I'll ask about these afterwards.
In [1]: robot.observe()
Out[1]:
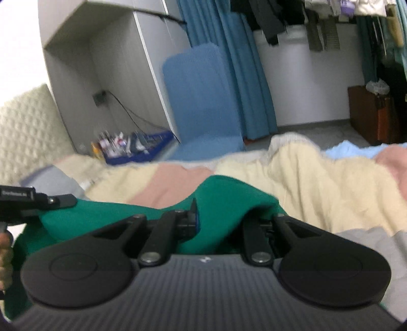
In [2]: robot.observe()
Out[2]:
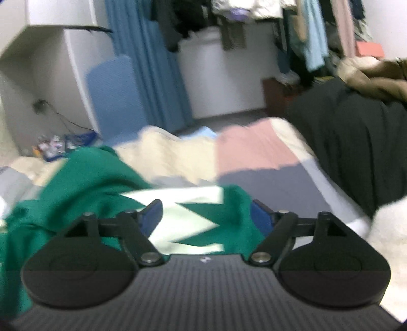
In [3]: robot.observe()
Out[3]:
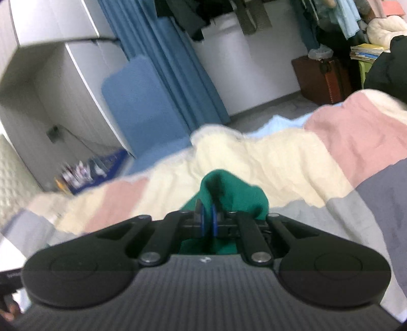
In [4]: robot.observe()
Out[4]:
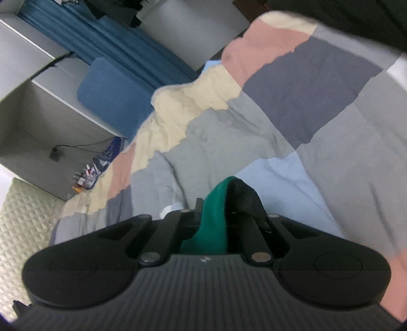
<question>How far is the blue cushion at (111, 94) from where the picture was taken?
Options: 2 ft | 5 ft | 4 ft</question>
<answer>4 ft</answer>
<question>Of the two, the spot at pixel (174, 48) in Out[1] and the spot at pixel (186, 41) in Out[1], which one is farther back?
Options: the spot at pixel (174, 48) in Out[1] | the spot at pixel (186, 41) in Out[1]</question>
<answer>the spot at pixel (186, 41) in Out[1]</answer>
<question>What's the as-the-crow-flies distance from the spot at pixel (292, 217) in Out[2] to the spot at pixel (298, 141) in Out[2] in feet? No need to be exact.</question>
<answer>1 ft</answer>
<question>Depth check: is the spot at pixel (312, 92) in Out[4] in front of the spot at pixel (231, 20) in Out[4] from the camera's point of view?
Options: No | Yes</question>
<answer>Yes</answer>
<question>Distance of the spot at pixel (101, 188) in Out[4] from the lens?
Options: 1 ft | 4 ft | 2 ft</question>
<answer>2 ft</answer>
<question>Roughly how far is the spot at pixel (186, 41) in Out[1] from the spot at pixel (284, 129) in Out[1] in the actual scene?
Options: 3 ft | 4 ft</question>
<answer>4 ft</answer>
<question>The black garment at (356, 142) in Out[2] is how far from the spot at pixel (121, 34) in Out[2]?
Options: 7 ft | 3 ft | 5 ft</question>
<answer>7 ft</answer>
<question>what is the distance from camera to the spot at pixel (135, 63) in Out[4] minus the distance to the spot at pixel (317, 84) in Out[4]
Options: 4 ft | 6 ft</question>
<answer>4 ft</answer>
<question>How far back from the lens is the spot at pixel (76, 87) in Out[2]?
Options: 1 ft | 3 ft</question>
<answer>3 ft</answer>
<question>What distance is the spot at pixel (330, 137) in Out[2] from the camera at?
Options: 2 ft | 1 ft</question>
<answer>1 ft</answer>
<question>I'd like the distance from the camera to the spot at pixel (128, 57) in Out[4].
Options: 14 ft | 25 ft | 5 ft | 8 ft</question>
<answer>5 ft</answer>
